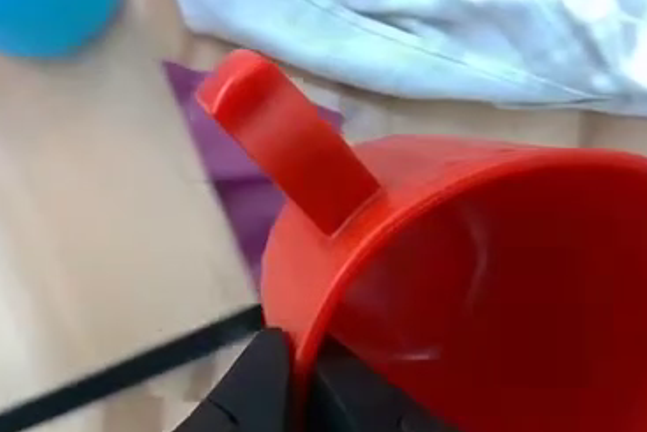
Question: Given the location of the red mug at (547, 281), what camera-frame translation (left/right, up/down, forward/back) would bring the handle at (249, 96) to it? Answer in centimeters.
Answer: right by 7.4 centimeters, down by 3.0 centimeters and forward by 5.3 centimeters

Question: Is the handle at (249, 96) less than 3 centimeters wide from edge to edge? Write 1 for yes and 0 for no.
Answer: 1

